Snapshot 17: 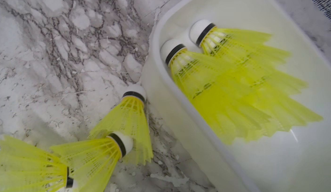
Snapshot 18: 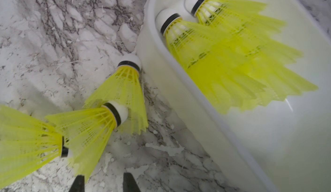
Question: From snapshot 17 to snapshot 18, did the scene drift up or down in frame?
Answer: Up

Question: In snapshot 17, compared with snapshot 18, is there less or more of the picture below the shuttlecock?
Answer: Less

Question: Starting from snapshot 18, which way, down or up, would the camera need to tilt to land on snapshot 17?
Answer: Up

